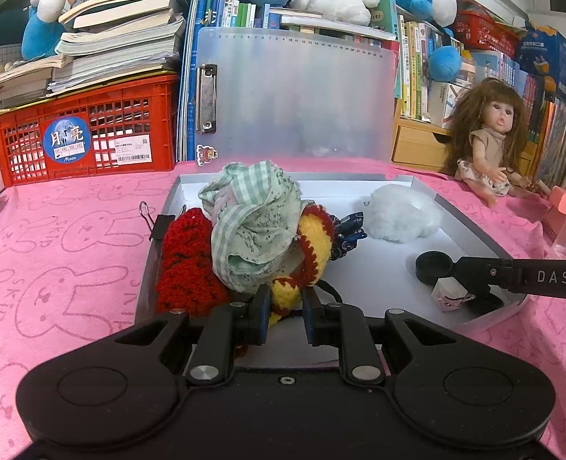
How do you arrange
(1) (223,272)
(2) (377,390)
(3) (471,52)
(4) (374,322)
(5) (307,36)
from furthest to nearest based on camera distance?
(3) (471,52) > (5) (307,36) > (1) (223,272) > (4) (374,322) > (2) (377,390)

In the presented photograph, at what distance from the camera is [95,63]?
27.0 cm

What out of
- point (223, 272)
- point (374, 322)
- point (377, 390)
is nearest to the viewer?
point (377, 390)

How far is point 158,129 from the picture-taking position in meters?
0.353

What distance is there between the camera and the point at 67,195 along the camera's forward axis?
0.300m

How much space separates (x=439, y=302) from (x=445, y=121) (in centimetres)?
43.6

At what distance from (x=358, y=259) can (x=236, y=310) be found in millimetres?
155

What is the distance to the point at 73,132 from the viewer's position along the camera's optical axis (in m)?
0.322

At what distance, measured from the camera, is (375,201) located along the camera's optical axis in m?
0.264

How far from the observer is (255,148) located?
397 mm

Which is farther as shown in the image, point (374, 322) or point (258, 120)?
point (258, 120)

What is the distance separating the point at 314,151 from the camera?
1.394 feet

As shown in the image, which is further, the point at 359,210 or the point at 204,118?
the point at 204,118

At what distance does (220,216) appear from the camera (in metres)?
0.147

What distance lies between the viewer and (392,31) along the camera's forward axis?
14.96 inches

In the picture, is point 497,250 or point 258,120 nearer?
point 497,250

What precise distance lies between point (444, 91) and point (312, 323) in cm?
54.7

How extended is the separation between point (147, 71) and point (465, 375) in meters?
0.419

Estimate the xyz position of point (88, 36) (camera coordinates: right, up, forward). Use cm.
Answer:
(-28.0, 27.4, 24.3)

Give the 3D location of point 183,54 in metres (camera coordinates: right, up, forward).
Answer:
(-0.146, 0.254, 0.325)

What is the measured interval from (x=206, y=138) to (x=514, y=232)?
19.02 inches

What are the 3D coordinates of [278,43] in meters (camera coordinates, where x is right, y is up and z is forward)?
(-0.008, 0.271, 0.335)

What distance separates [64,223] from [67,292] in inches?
4.89
